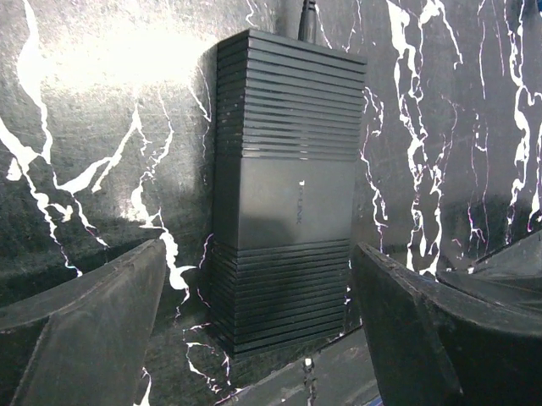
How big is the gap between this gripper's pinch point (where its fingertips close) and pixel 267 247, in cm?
1.3

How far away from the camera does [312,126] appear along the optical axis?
0.166 meters

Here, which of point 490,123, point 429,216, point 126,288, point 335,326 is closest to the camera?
point 126,288

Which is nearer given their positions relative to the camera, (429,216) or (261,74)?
(261,74)

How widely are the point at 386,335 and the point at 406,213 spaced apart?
15.5cm

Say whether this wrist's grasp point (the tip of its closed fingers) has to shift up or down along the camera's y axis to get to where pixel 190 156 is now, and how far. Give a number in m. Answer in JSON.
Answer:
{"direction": "up", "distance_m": 0.040}

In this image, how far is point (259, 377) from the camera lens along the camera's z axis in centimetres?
20.3

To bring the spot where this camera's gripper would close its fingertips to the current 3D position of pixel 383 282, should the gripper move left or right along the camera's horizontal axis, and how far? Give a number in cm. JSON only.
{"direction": "right", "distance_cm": 4.0}

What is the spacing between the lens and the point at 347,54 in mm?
169

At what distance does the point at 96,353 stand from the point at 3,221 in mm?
76

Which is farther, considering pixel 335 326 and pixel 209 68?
pixel 335 326

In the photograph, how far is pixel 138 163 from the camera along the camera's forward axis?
15.2 centimetres

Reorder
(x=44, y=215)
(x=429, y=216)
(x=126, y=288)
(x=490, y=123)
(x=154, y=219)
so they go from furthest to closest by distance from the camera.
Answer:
1. (x=490, y=123)
2. (x=429, y=216)
3. (x=154, y=219)
4. (x=44, y=215)
5. (x=126, y=288)

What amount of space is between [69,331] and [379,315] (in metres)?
0.087

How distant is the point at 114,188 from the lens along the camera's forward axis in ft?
0.488

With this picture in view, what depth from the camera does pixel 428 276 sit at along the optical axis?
27.2 cm

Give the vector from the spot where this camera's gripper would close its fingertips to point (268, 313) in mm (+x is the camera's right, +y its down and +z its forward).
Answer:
(4, 31, 18)

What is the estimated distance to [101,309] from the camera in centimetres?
9.0

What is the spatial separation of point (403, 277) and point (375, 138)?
0.450 feet

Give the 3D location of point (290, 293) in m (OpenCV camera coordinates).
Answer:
(0.009, 0.043, 0.172)

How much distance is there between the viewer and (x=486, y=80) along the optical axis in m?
0.276

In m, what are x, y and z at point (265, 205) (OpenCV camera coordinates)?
(-0.002, 0.001, 0.158)

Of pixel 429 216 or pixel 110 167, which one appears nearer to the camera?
pixel 110 167

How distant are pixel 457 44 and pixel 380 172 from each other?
0.362 feet

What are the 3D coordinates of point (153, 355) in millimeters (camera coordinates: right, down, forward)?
(-55, 71, 168)

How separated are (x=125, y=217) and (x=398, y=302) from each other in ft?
0.366

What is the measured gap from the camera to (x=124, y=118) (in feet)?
0.483
